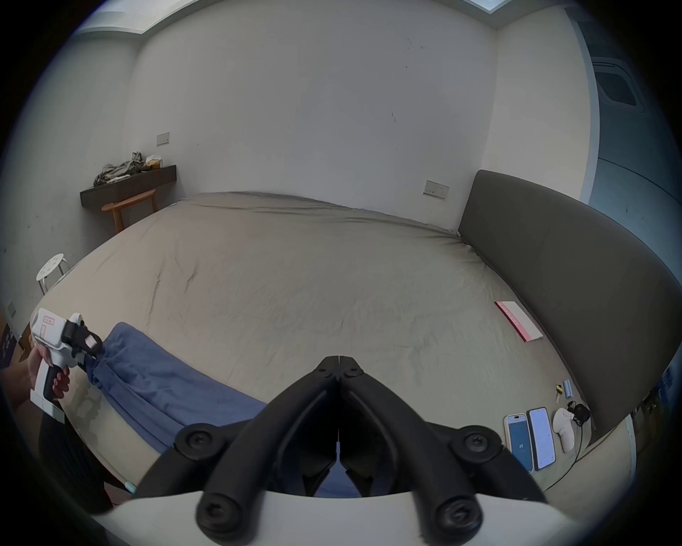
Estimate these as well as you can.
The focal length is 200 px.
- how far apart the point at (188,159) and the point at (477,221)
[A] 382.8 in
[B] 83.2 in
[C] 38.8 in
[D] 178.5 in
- B
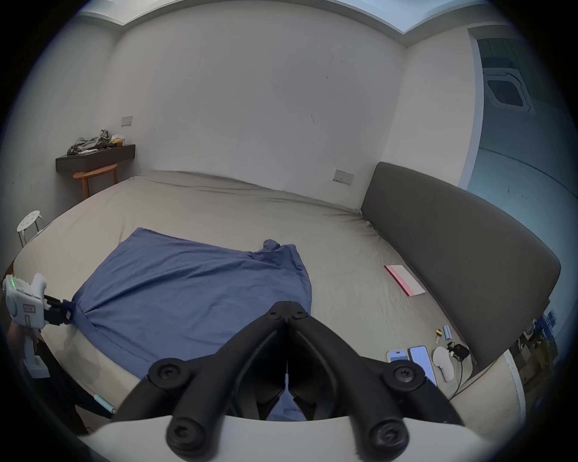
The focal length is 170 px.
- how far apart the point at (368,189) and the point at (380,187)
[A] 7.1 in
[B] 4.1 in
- A
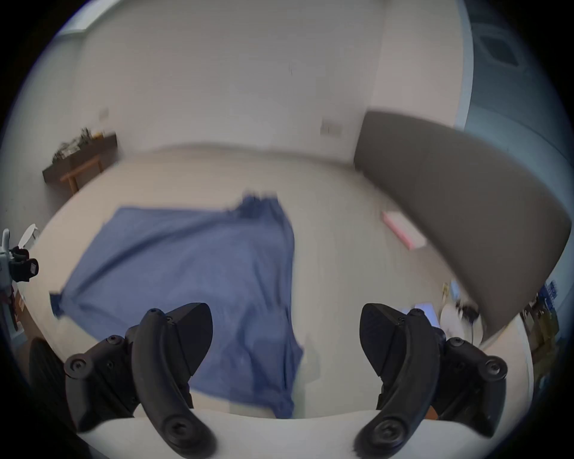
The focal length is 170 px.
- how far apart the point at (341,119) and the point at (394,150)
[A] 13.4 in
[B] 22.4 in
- B
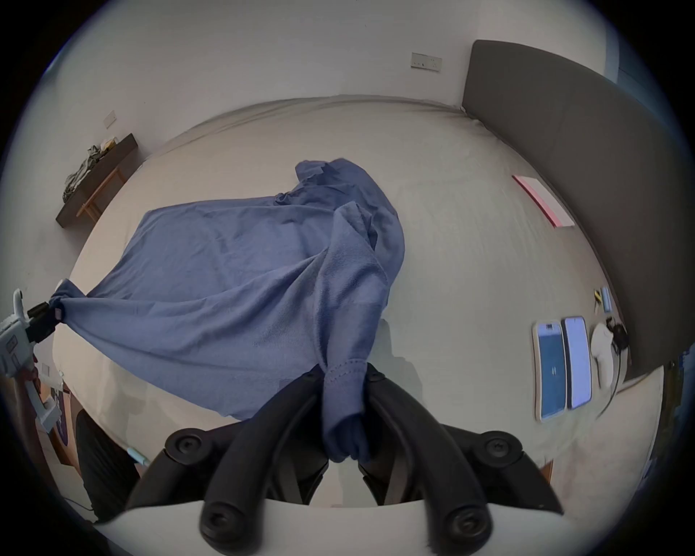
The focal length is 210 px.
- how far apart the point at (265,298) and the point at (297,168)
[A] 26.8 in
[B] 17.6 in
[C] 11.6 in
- C
